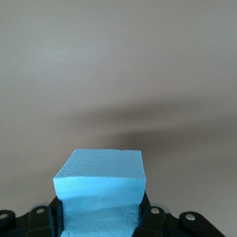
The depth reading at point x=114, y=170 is 13 centimeters.
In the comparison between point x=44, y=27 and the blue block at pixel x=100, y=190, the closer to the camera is the blue block at pixel x=100, y=190.
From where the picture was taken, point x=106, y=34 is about 31 centimeters away.
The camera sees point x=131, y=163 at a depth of 14 centimeters.
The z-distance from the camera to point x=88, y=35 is 30 centimeters.
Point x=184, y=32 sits 31 centimeters from the camera.
